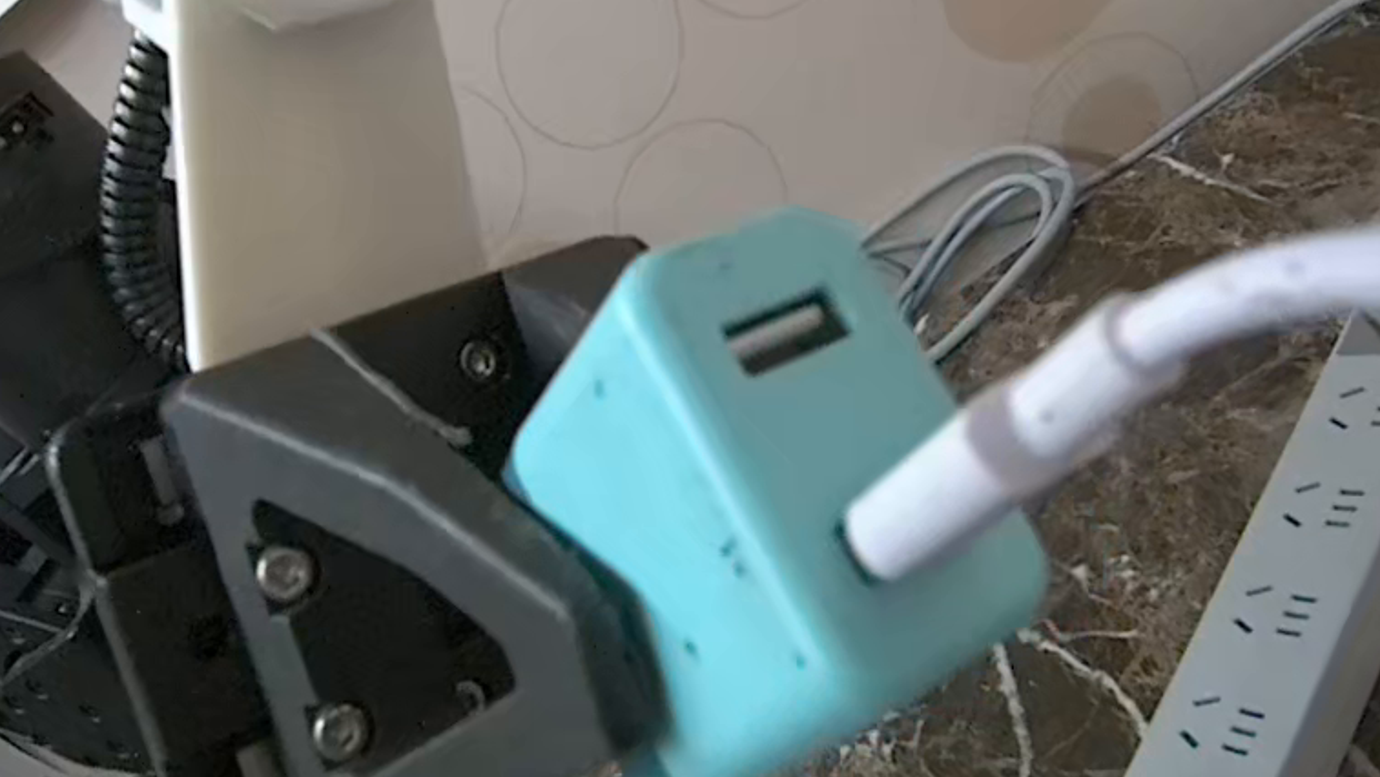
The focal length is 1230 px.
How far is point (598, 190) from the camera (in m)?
0.713
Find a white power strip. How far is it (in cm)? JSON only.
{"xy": [1235, 766], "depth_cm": 36.8}
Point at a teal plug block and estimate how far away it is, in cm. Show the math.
Location: (750, 387)
Edge pixels: (613, 288), (868, 722)
Apparent size = √((868 − 613)² + (722 − 288)²) = 503 px
True size ≈ 3.8 cm
Distance from the camera = focal length × true size / apparent size = 1230 × 3.8 / 503 = 9.3 cm
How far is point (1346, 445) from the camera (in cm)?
41.8
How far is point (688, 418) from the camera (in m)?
0.097
